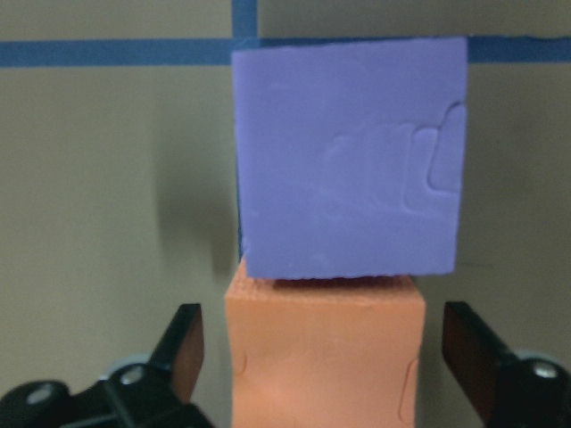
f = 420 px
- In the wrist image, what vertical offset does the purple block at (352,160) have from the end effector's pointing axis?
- Up by 6.1 centimetres.
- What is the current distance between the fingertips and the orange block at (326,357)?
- Approx. 3.4 centimetres.
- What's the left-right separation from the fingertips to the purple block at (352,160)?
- Right by 0.5 centimetres.
